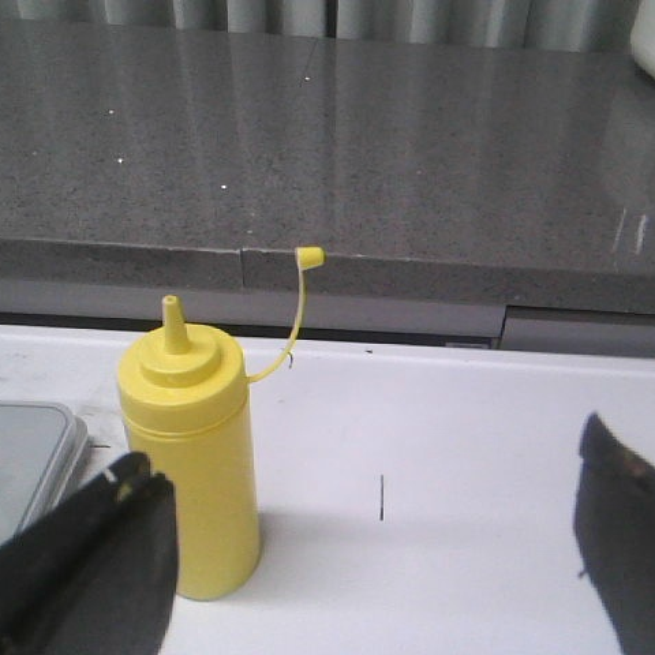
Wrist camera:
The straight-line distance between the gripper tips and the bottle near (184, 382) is 8 inches.
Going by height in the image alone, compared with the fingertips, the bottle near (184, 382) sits higher.
